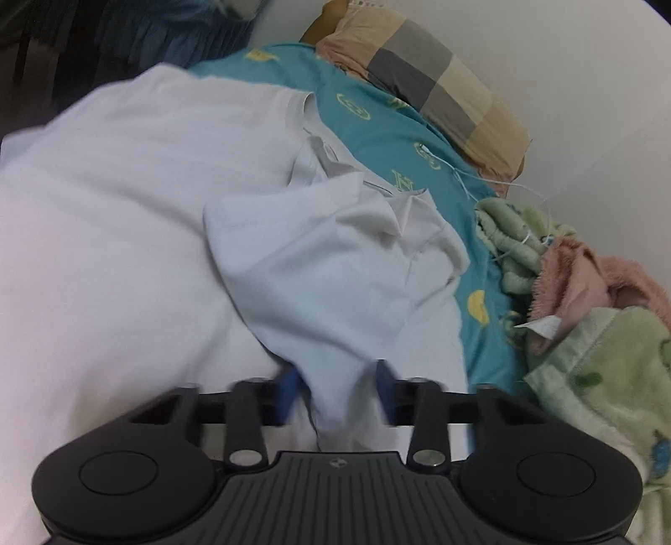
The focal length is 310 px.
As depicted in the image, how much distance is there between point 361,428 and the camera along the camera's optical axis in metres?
0.14

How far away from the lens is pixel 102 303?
111 millimetres

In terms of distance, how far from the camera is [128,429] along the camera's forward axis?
0.06 m

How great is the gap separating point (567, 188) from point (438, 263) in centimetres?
122.3

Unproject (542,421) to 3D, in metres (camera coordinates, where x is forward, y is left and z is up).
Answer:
(0.067, -0.056, -0.036)

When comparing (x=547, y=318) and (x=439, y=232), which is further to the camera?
(x=547, y=318)

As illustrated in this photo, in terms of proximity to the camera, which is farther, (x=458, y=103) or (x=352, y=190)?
(x=458, y=103)

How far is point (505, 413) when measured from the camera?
77 millimetres

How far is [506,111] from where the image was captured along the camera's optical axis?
29.64 inches

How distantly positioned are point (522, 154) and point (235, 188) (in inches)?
39.38

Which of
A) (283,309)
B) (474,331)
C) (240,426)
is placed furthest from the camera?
(474,331)

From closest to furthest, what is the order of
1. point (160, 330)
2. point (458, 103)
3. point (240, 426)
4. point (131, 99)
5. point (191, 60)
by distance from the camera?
point (240, 426)
point (160, 330)
point (131, 99)
point (191, 60)
point (458, 103)

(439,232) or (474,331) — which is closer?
(439,232)

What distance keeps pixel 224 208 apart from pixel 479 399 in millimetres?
156

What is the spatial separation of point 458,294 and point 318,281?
0.740 feet

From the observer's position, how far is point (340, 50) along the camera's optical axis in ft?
1.92

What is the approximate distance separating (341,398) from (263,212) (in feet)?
0.36

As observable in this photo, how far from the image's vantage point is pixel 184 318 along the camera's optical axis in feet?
0.44

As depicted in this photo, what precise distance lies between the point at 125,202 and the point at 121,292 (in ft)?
0.19

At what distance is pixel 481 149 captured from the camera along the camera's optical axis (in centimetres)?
74.5

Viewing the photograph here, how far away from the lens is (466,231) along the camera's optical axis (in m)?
0.46

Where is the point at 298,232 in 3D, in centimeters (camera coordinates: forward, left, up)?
(17.7, 2.3, 3.5)

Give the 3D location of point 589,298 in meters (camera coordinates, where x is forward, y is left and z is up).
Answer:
(0.374, -0.394, -0.009)
